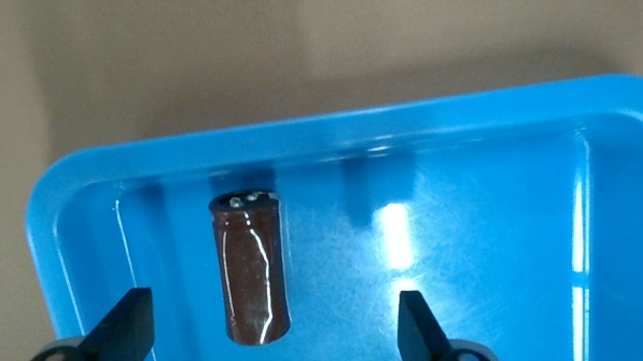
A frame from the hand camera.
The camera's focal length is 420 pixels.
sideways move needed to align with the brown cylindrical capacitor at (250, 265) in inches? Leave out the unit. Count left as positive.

+0.4

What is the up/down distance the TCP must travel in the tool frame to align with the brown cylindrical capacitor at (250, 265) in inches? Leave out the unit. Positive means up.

+0.7

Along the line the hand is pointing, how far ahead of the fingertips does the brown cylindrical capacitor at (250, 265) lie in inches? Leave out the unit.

0.2

